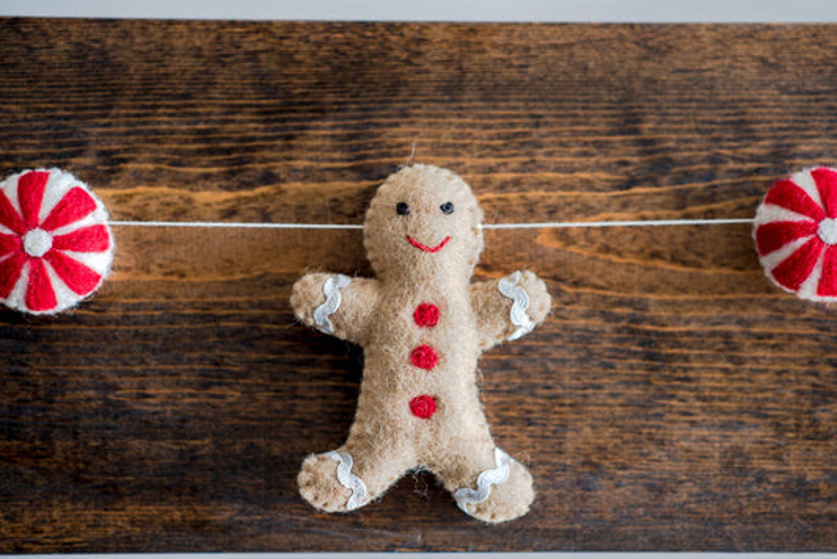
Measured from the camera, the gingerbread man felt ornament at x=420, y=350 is 31.2 centimetres away.
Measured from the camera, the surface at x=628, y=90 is 35.6 centimetres away.
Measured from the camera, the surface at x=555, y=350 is 34.5 centimetres away.
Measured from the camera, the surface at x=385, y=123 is 35.1 centimetres away.
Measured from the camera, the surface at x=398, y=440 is 31.5 centimetres away.
